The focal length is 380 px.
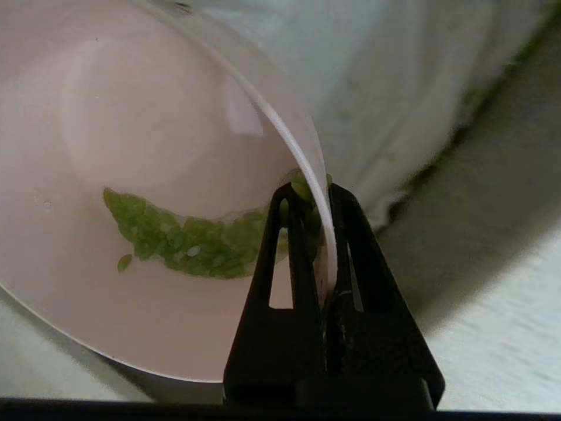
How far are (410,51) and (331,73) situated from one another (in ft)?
0.217

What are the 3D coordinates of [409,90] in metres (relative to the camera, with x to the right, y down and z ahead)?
(0.107, -0.100, 0.312)

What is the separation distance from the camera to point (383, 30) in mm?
300

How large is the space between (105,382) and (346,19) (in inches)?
14.42

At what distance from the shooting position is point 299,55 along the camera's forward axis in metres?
0.332

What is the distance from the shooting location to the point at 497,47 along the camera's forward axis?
0.942ft

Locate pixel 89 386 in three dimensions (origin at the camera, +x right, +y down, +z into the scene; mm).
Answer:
(-160, 147, 312)

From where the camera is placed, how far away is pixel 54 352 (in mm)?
314

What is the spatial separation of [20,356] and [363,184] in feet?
1.149

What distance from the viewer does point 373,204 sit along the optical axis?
357 millimetres

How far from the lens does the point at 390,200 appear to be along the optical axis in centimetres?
35.2

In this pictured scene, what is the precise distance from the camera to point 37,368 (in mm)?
332

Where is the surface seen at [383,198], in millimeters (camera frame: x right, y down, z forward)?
(96, -11, 353)

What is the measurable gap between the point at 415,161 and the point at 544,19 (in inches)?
5.33

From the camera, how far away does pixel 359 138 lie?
33.9 cm

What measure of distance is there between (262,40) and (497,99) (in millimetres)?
204

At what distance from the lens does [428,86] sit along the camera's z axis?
0.307 m

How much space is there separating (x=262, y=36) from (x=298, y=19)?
1.48 inches
